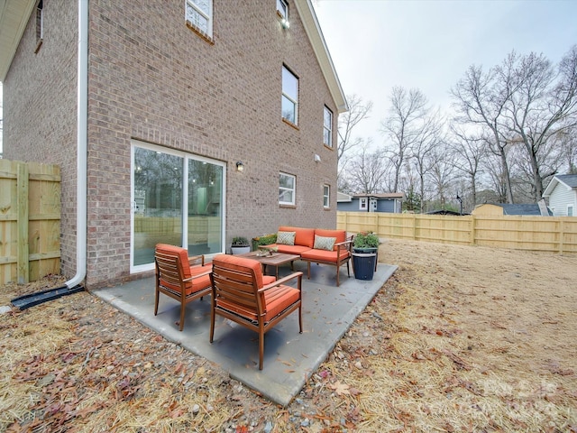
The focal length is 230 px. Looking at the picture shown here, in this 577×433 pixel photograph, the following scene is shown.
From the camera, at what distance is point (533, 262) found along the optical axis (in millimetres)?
8469

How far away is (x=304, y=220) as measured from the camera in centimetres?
963

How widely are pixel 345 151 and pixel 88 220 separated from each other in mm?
25493

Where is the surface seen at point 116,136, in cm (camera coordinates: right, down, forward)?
(-294, -137, 398)

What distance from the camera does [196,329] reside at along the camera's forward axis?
2768 mm

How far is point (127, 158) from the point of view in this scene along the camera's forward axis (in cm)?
411

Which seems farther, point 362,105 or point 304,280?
point 362,105

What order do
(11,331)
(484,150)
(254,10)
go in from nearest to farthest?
(11,331) < (254,10) < (484,150)

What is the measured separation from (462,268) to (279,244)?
5.81 meters

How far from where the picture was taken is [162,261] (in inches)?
115

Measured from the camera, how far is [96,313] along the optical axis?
3133 mm

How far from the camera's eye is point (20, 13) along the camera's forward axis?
21.8ft

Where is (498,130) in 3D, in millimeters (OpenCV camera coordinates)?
(18841, -7739, 20875)

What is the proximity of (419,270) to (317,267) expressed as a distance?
3.12 meters

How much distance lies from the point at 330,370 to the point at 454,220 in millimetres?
14141

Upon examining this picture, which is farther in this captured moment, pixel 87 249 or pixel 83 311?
pixel 87 249

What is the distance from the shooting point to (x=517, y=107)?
63.9 ft

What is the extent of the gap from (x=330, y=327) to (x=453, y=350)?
146 cm

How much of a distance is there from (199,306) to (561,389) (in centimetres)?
406

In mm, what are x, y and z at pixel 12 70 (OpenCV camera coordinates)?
(-9602, -5060, 8070)

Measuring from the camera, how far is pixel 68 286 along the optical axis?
12.0 ft

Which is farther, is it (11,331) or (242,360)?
(11,331)

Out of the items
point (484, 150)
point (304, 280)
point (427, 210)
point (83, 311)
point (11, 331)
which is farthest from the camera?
point (427, 210)
